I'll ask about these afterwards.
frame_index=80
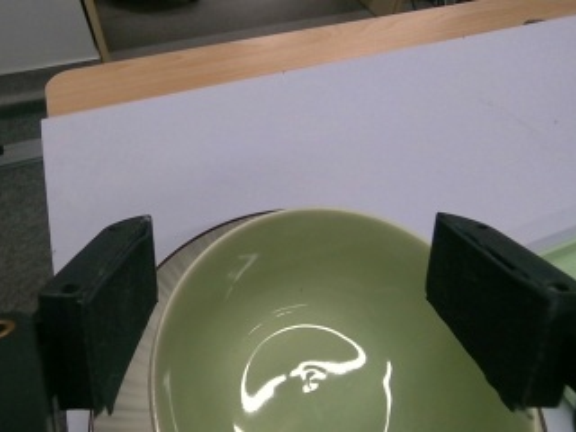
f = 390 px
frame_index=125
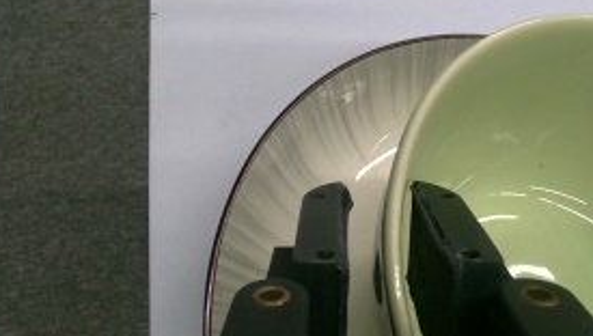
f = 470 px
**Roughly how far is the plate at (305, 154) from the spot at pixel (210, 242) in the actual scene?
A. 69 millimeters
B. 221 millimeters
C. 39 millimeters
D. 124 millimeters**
C.

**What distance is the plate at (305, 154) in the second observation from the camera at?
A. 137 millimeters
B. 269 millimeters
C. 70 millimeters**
A.

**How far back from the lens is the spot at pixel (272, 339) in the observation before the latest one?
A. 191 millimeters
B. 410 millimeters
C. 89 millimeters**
A.

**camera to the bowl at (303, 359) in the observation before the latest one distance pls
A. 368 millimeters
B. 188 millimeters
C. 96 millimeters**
B.

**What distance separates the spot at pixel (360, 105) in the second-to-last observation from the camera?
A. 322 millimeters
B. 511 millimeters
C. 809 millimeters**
A.

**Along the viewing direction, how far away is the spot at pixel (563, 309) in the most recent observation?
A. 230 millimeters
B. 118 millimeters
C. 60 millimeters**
C.

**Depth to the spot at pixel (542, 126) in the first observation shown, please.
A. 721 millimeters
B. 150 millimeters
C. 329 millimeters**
C.

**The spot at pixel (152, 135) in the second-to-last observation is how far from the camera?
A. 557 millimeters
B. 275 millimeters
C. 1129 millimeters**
B.

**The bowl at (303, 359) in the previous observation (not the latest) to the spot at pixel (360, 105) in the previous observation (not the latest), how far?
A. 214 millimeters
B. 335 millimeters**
A.

